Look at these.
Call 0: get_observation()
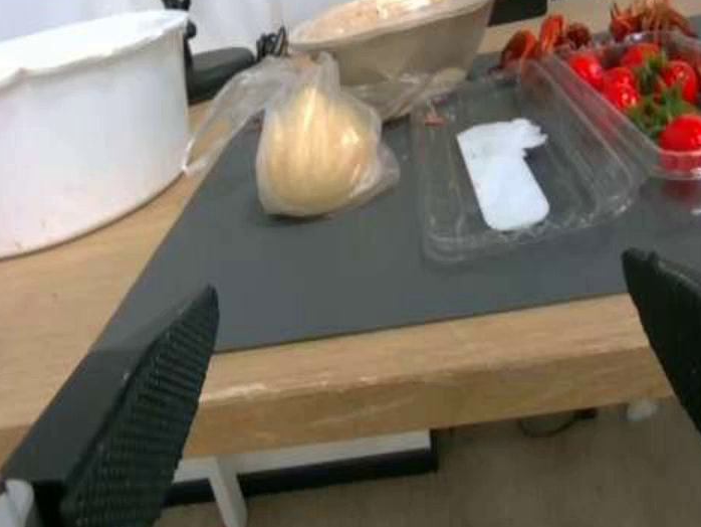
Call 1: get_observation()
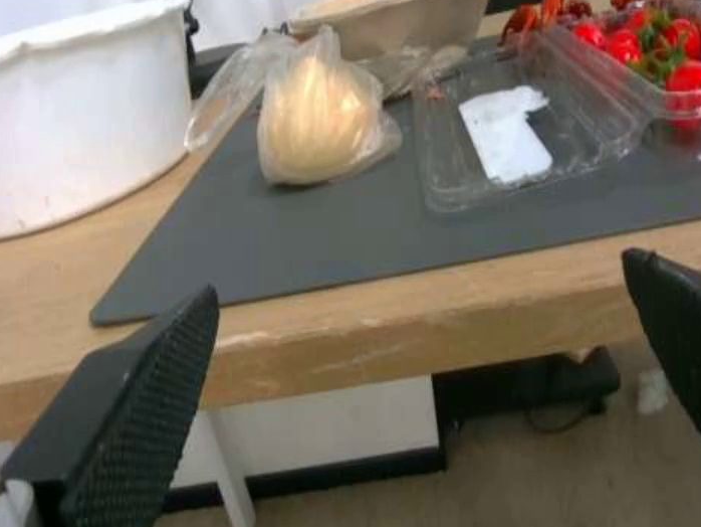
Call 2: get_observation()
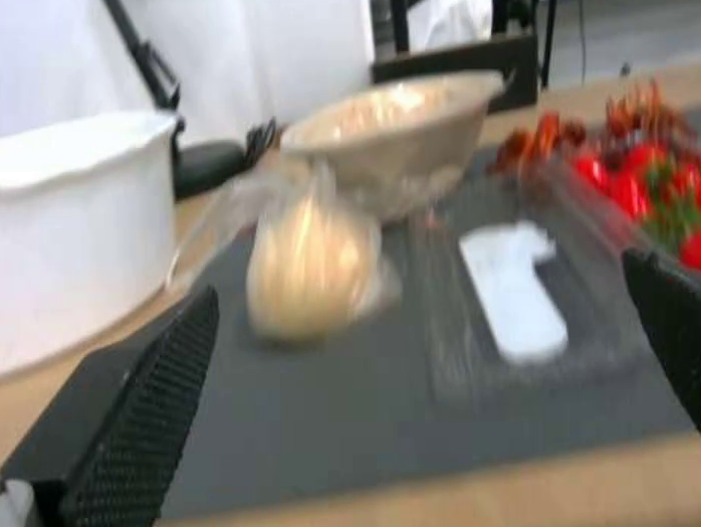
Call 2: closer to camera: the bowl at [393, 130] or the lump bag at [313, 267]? the lump bag
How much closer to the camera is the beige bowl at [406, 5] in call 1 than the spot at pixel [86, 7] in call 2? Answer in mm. 381 mm
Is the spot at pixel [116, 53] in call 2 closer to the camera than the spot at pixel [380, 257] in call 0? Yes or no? no
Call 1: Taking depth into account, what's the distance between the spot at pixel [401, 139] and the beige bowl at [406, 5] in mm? 89 mm
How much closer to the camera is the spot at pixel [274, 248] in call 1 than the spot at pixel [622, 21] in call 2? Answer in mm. 2292 mm
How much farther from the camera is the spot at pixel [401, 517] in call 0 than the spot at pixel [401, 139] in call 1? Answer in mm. 718 mm
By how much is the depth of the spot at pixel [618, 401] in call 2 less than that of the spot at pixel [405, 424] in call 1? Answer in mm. 890 mm
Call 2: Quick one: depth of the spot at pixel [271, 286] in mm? 273 mm
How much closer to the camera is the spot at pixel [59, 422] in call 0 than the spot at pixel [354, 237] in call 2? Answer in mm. 205 mm
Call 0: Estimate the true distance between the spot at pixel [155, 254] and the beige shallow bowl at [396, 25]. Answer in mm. 204 mm
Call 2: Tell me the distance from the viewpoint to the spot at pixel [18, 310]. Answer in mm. 308 mm
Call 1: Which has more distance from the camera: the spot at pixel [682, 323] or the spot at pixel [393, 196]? the spot at pixel [393, 196]
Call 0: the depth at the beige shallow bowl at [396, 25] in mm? 351 mm
